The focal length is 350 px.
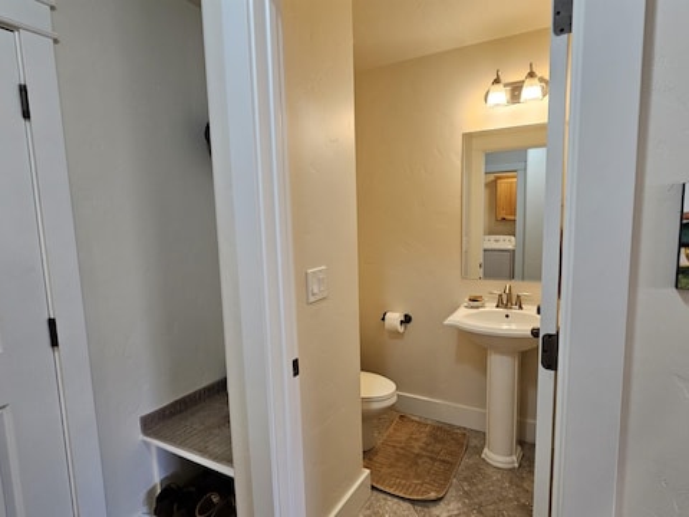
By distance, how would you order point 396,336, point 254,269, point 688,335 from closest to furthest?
point 688,335 → point 254,269 → point 396,336

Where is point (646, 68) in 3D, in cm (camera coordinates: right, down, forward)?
(51, -32, 57)

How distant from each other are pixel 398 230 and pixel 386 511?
1567 mm

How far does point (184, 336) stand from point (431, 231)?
153 centimetres

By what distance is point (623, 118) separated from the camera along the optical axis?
58cm

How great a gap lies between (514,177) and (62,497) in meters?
2.50

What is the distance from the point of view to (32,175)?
4.11ft

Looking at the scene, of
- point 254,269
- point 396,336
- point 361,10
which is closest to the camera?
point 254,269

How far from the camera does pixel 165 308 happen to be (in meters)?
1.66

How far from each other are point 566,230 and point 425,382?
1970mm

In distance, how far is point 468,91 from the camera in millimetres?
2065

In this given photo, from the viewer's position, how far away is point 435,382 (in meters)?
2.37

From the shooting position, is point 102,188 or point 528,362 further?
point 528,362

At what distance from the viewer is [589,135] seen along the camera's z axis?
0.61 metres

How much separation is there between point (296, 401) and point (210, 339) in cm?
88

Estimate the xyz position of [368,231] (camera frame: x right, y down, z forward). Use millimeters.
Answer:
(178, -186, 2488)

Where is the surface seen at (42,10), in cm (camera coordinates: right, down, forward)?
(-100, -82, 125)

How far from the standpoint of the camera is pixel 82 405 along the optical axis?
4.51ft

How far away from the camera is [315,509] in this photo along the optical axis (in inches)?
53.5

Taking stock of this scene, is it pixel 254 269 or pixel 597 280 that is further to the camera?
pixel 254 269

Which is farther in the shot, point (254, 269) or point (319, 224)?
point (319, 224)

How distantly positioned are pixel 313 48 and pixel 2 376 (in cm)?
148

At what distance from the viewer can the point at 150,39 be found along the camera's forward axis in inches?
61.5
